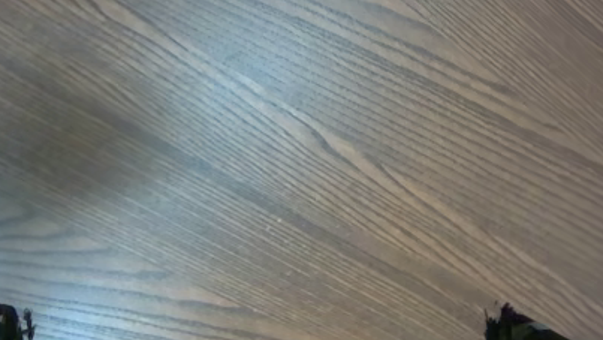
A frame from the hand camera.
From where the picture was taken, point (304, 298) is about 42.6 cm away.
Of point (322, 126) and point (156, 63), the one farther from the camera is point (322, 126).
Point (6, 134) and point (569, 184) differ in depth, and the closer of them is point (6, 134).
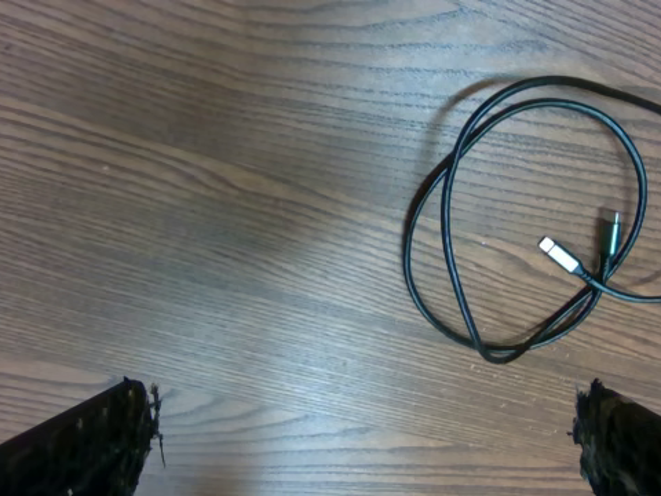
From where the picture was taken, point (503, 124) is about 26.1 cm away.
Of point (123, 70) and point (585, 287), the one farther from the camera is point (585, 287).
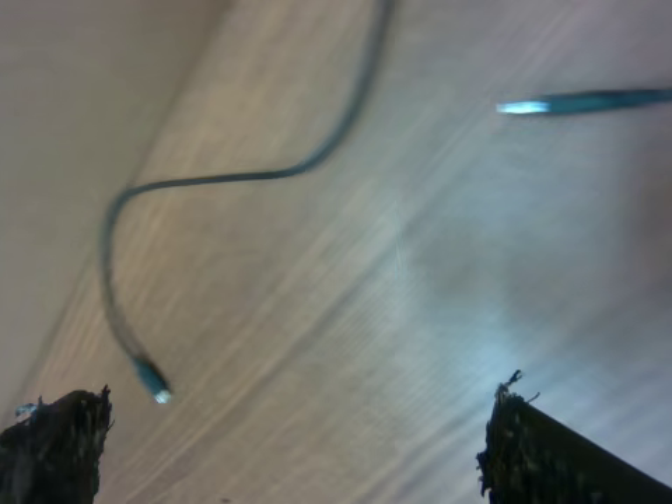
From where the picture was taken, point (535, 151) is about 20.6 cm away.
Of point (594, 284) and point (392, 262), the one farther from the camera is point (392, 262).
